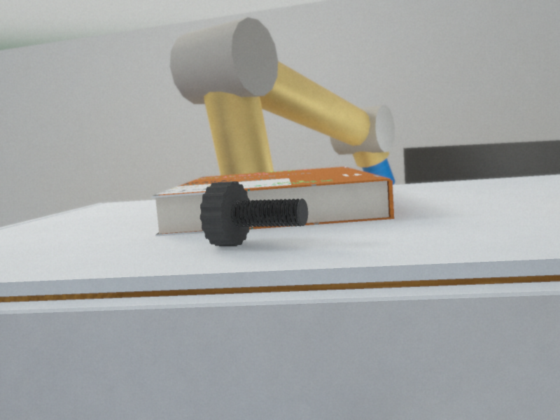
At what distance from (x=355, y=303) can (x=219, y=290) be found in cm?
35.3

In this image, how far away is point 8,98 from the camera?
4747mm

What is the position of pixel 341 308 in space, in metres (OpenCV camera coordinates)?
(0.020, 0.031, 0.166)

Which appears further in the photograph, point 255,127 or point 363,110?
point 363,110

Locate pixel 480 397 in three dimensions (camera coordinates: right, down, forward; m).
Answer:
(0.063, 0.059, 0.164)

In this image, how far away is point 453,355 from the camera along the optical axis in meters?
0.163

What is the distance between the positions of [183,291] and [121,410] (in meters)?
0.332

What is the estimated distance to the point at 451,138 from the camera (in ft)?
12.264

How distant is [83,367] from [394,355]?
0.105 metres

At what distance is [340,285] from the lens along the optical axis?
0.490 meters

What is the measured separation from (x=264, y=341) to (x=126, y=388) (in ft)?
0.169

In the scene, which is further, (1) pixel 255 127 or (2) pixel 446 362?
(1) pixel 255 127

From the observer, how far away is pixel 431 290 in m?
0.167

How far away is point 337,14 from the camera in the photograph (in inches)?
151.29

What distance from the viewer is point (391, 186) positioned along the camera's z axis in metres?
0.273

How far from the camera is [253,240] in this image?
242 mm

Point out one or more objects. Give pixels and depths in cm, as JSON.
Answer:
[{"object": "book", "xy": [317, 190], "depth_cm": 27.5}]
